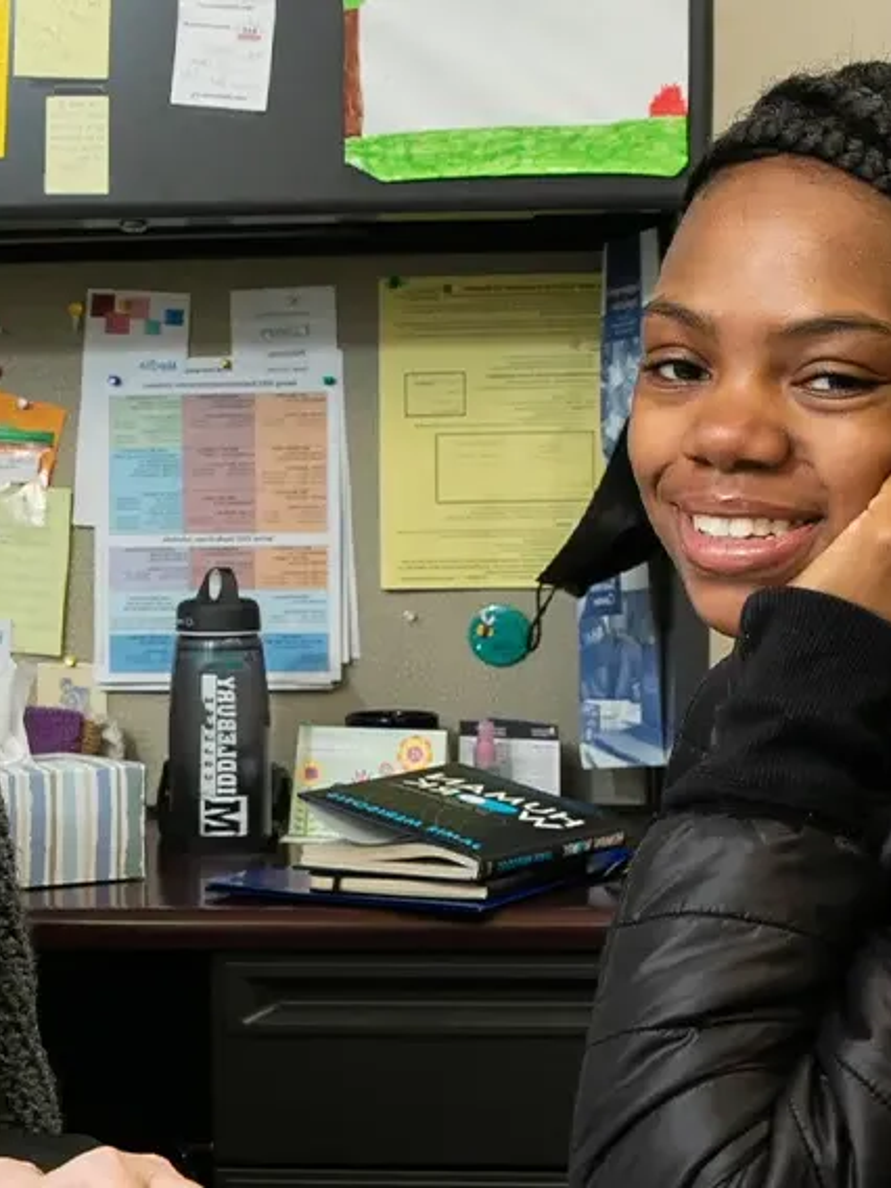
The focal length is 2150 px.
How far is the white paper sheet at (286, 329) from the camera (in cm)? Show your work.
Endpoints: (230, 329), (337, 329)
Actual span ≈ 10.7 cm
Span in pixels = 337 - 230 = 107 px
Depth = focal length × actual span / span in pixels = 2150 × 10.7 / 107 = 215.0 cm
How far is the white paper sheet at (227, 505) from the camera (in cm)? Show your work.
Endpoints: (269, 357), (271, 687)
Actual span ≈ 33.0 cm
Span in pixels = √((271 - 269)² + (687 - 357)²) = 330 px
Depth = focal length × actual span / span in pixels = 2150 × 33.0 / 330 = 215.0 cm
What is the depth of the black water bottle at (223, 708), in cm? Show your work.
Endpoints: (216, 566), (216, 850)
Actual span ≈ 26.2 cm
Span in pixels = 850 - 566 = 284 px
Depth = focal length × actual span / span in pixels = 2150 × 26.2 / 284 = 198.3 cm
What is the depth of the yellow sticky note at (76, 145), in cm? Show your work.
Endpoints: (76, 94), (76, 196)
Actual span ≈ 8.6 cm
Span in pixels = 196 - 94 = 102 px
Depth = focal length × actual span / span in pixels = 2150 × 8.6 / 102 = 181.3 cm
